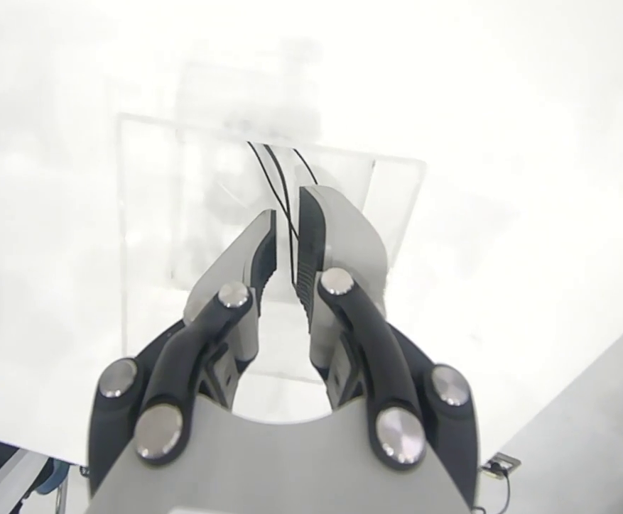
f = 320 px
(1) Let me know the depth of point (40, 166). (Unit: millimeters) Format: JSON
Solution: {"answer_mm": 125}
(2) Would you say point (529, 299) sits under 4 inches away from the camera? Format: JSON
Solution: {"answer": false}
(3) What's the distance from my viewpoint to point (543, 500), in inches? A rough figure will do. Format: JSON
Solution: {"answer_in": 58}
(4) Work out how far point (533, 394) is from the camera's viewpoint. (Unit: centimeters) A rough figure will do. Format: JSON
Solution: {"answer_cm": 20}
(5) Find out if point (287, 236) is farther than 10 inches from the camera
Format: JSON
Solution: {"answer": false}
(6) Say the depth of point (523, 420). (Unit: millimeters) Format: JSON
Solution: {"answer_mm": 214}
